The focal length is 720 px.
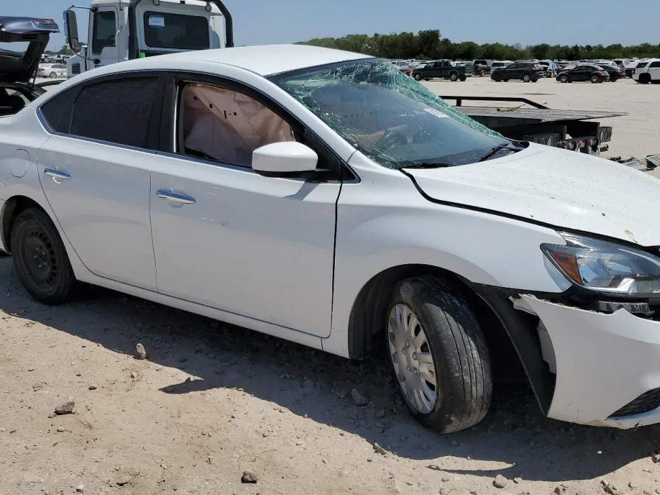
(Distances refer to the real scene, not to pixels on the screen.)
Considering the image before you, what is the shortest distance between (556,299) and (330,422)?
132 centimetres

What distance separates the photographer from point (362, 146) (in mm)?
3524

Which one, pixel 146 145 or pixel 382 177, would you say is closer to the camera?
pixel 382 177

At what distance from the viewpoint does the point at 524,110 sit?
7899 millimetres

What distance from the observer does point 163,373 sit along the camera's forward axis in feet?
13.5

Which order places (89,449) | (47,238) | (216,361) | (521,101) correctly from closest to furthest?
(89,449), (216,361), (47,238), (521,101)

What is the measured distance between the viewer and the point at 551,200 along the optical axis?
3.03 metres

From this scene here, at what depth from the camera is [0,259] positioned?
21.0ft

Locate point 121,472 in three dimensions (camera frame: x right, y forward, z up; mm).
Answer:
(-911, 3180, -983)

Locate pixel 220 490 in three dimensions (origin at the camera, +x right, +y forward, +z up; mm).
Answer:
(-457, 3018, -1013)

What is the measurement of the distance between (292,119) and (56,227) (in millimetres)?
2032

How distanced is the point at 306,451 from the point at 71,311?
2.52 meters

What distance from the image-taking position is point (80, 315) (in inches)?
198

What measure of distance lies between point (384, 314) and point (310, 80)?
1.32m

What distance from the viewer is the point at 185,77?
4164mm

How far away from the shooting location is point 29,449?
340 centimetres

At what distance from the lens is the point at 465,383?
3.07m

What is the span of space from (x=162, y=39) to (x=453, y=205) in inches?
385

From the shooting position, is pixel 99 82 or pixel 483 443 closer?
pixel 483 443

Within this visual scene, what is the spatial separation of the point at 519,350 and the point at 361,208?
0.95 meters

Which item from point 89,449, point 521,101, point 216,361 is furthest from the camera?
point 521,101

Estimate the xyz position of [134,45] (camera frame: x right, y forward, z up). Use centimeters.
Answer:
(-301, 1133, 311)

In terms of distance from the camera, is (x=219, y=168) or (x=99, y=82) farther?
(x=99, y=82)
